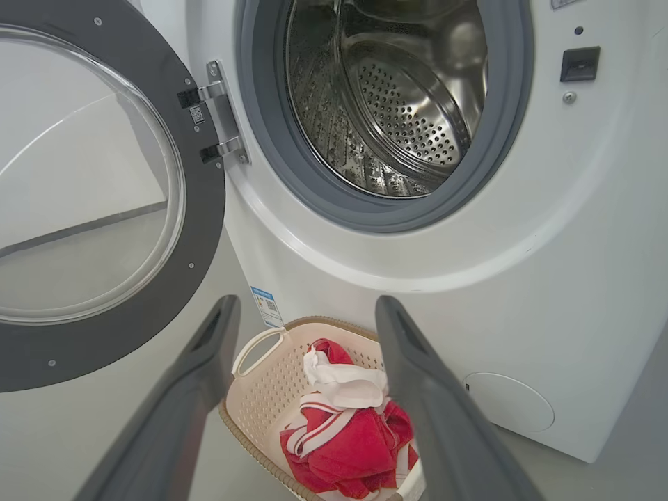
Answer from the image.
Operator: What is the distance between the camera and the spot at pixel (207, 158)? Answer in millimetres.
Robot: The camera is 452 mm from the spot at pixel (207, 158).
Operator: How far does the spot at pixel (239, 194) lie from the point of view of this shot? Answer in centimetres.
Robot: Around 52.0 cm.
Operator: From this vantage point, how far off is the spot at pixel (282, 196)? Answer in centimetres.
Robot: It's about 49.2 cm away.
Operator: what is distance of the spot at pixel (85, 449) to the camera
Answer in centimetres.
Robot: It's roughly 54.7 cm from the lens.
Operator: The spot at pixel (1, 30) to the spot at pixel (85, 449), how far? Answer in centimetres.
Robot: Close to 63.7 cm.
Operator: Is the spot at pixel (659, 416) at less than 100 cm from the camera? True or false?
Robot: true
